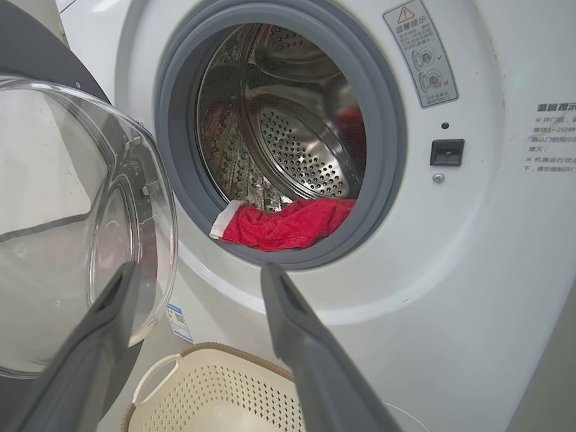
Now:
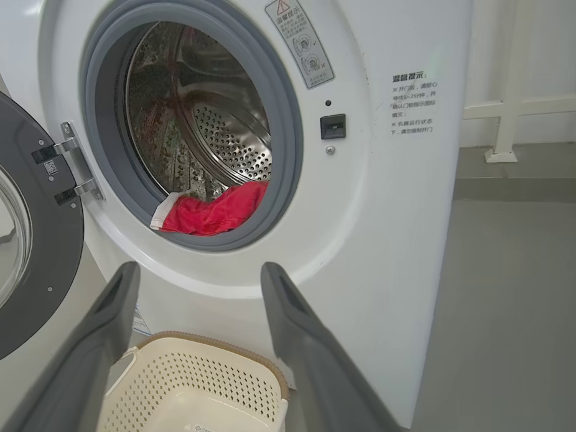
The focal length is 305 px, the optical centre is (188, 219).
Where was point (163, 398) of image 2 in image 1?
[200, 409]
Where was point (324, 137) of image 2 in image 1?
[433, 163]
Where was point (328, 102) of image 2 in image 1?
[444, 125]
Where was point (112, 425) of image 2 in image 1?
[149, 429]
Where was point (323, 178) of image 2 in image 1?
[423, 207]
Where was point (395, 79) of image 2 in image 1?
[540, 108]
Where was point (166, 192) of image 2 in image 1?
[226, 199]
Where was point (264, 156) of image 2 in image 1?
[331, 168]
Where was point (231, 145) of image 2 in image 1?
[295, 153]
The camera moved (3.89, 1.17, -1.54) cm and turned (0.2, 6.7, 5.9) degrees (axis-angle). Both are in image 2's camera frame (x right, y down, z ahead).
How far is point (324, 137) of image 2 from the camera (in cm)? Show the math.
In image 1: (433, 163)
Lens distortion: too large to triangulate
Estimated depth: about 27.7 cm
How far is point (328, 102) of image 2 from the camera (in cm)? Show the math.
In image 1: (444, 125)
Lens distortion: too large to triangulate
Estimated depth: about 26.1 cm
